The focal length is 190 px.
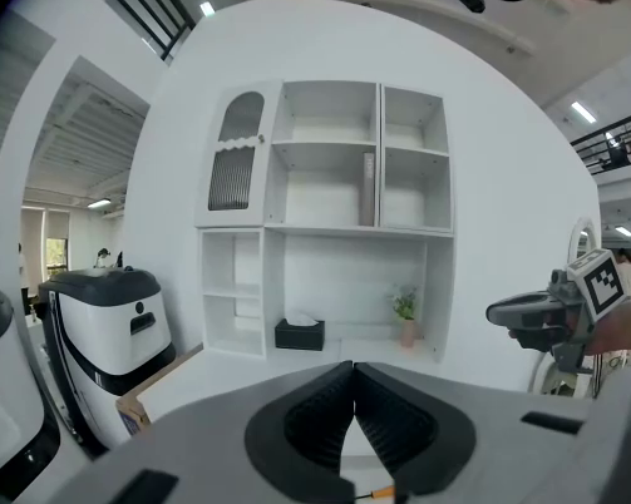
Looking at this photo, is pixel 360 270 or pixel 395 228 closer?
pixel 395 228

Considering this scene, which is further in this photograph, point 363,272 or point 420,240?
point 363,272

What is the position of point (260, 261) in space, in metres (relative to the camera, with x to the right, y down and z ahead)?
(-0.197, 0.032, 0.675)

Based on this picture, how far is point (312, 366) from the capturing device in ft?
2.070

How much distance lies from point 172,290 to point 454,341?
1.621 meters

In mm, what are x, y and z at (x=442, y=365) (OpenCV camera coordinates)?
(479, 439, 549)

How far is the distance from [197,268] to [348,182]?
29.50 inches

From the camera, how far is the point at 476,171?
0.778 meters

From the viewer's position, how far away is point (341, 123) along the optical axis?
877 mm

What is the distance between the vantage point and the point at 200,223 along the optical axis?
704 millimetres

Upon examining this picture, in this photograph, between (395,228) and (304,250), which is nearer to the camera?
(395,228)

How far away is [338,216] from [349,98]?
1.816 feet

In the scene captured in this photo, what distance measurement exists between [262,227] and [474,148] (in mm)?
1179

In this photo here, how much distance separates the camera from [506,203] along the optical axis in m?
0.747

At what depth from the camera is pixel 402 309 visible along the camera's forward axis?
724 mm

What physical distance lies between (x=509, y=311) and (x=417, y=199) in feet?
2.571

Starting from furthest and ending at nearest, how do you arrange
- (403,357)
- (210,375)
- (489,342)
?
(489,342) > (403,357) > (210,375)

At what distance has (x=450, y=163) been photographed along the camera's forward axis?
57.6 centimetres

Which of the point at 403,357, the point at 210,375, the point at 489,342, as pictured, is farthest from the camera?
the point at 489,342

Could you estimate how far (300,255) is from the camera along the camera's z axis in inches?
35.73

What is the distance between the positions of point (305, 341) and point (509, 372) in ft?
3.322

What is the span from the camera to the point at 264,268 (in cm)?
68.7

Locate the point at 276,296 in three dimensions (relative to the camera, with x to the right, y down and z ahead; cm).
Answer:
(-17.1, 19.0, 81.0)
